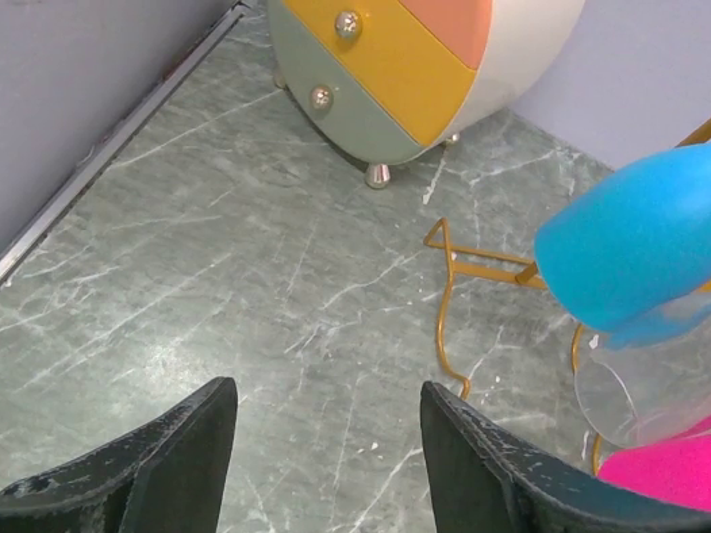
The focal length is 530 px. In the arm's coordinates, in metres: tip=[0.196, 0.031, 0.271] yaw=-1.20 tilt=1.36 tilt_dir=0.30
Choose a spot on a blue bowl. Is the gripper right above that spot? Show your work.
Blue bowl: pixel (665, 222)
Where the gripper would land: (218, 517)
Offset right in the image ≈ 0.167 m
Offset up in the image ≈ 0.110 m
Image right, in the arm's axes = (cos(yaw), sin(yaw)) = (cos(-1.20), sin(-1.20)) = (0.362, -0.932)
Image up, in the arm's axes = (-sin(yaw), cos(yaw)) = (0.932, 0.362)
Move = offset right * image right + offset up * image up = 0.167 * (0.362, -0.932) + 0.110 * (0.932, 0.362) = (0.163, -0.116) m
Target = tip + move = (0.196, 0.031) + (0.163, -0.116) = (0.359, -0.085) m
Distance to move = sqrt(0.163^2 + (-0.116)^2) = 0.200 m
Lined up (within 0.02 m)? 0.200 >= 0.02, so no
